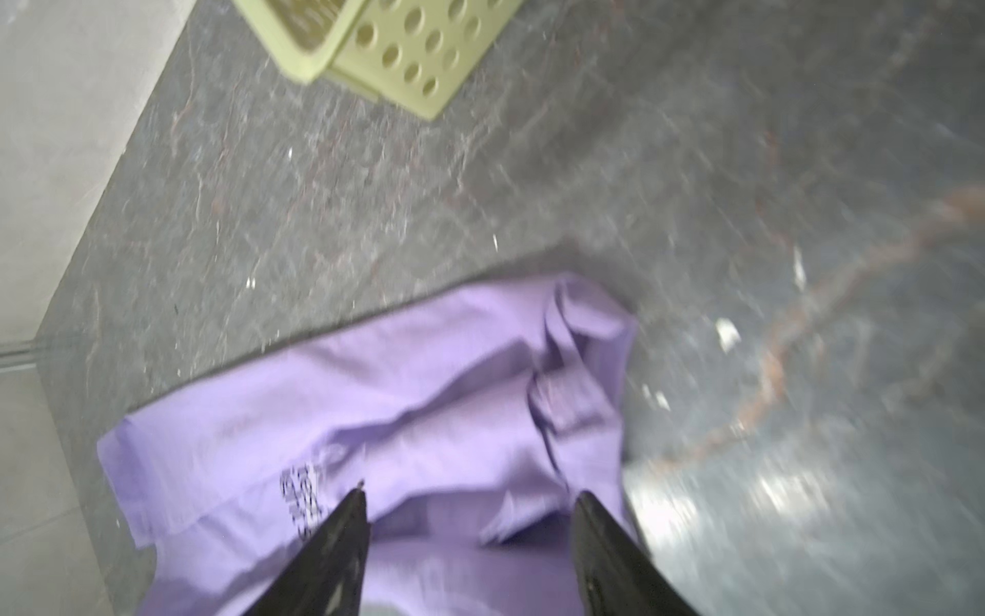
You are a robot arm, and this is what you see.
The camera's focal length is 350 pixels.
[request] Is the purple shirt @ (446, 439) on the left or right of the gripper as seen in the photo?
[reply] left
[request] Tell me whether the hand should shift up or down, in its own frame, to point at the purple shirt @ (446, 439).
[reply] down
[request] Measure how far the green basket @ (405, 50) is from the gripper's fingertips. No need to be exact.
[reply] approx. 6 in
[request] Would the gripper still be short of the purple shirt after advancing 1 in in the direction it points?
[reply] yes
